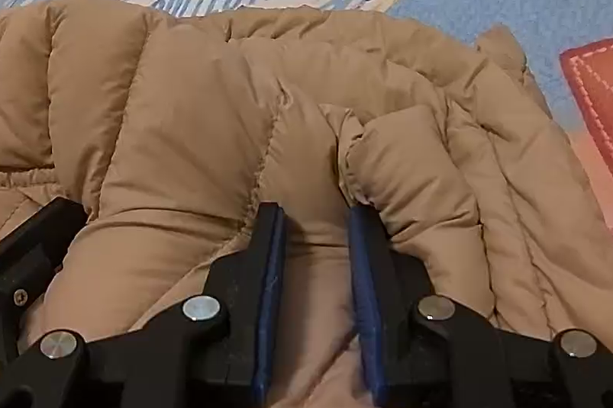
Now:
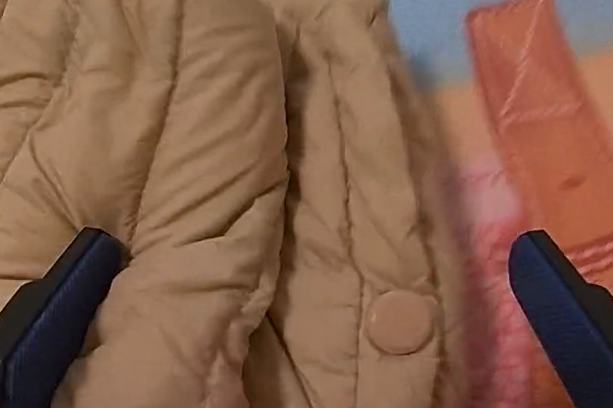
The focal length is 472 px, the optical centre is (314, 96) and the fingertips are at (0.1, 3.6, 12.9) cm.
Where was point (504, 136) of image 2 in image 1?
out of view
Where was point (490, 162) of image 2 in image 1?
out of view
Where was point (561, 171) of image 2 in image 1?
out of view
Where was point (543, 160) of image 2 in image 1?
out of view
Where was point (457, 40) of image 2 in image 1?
[558, 81]
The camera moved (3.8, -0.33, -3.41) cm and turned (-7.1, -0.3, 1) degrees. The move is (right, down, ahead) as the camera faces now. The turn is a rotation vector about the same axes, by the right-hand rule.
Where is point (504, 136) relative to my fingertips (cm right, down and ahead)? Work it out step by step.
Same point in image 1: out of view, so can't triangulate
Depth by eye: about 17.6 cm
Right of the camera: about 7.5 cm
Down from the camera: about 1.6 cm
Offset = (right, down, depth) - fingertips = (7.5, 1.6, 17.6) - (0.1, 3.6, 12.9) = (7.4, -2.0, 4.7) cm
Is that point where the fingertips would close? no
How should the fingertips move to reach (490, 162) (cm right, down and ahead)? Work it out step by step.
Same point in image 1: out of view, so can't triangulate
Depth by eye: about 17.1 cm
Right of the camera: about 6.7 cm
Down from the camera: about 2.5 cm
Offset = (right, down, depth) - fingertips = (6.7, 2.5, 17.1) - (0.1, 3.6, 12.9) = (6.6, -1.1, 4.2) cm
Is that point where the fingertips would close? no
